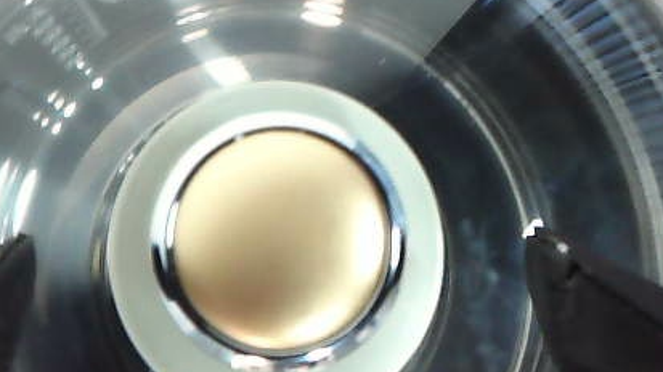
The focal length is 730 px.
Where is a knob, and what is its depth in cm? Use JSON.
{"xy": [278, 238], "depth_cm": 14.1}
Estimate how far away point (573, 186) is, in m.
0.224
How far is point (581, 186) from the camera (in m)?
0.222
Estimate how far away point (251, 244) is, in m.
0.140
